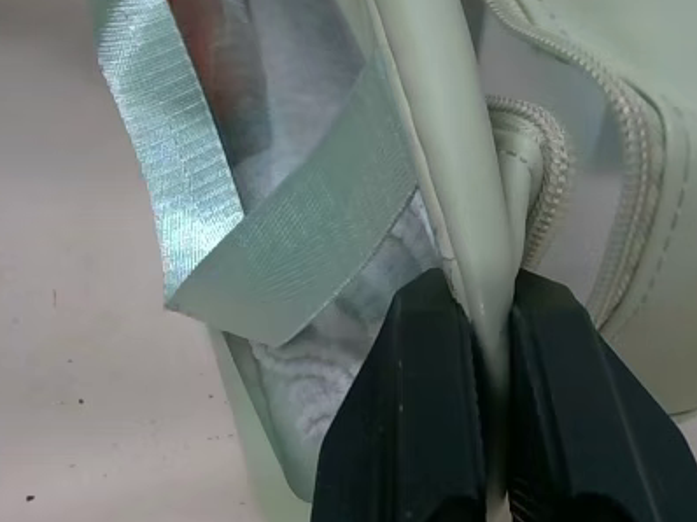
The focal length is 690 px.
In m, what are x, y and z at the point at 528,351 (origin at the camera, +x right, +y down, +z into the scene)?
(0.019, 0.009, 0.071)

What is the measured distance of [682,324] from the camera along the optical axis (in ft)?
0.341

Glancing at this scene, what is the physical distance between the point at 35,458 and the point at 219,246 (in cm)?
9.9

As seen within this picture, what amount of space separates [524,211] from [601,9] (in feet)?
0.119

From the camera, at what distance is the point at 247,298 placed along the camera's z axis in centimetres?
14.6

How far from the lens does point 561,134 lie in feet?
0.294

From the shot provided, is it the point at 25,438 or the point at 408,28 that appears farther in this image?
the point at 25,438

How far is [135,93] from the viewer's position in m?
0.189

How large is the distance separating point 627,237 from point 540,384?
34mm

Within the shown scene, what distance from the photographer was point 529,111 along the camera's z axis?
9.1cm

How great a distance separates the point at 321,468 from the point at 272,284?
7.5 cm

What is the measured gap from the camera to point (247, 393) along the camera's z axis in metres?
0.208

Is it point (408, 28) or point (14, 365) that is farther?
point (14, 365)

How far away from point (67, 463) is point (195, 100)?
0.344 ft

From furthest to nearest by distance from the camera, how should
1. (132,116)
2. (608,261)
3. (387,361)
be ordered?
(132,116) → (608,261) → (387,361)

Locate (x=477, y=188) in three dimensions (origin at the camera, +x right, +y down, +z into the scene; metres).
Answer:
(0.015, -0.008, 0.078)

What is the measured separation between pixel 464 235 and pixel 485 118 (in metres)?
0.015

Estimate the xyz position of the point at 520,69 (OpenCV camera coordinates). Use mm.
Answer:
(24, -27, 94)

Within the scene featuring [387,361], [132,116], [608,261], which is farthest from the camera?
[132,116]

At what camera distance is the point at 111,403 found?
0.208 meters

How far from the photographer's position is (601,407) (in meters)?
0.065

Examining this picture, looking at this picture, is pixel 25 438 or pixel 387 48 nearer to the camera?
pixel 387 48

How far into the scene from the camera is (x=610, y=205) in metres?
0.089
